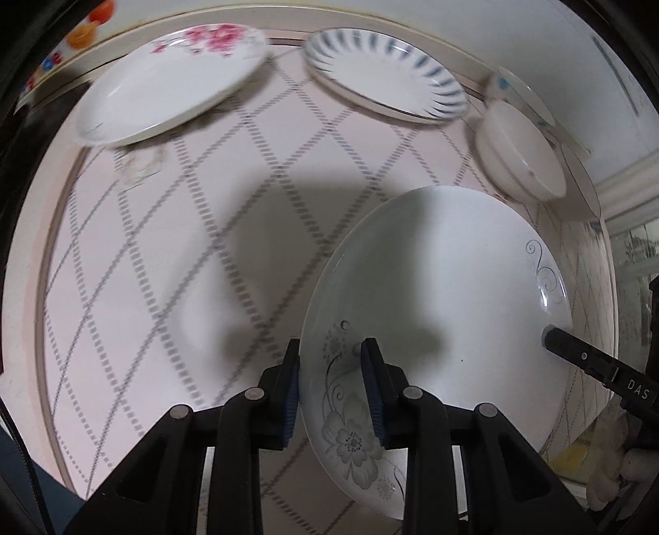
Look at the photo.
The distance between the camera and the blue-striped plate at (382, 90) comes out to 0.240 metres.
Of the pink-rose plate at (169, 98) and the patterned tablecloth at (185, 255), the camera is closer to the patterned tablecloth.
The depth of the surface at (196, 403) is 0.140 metres.
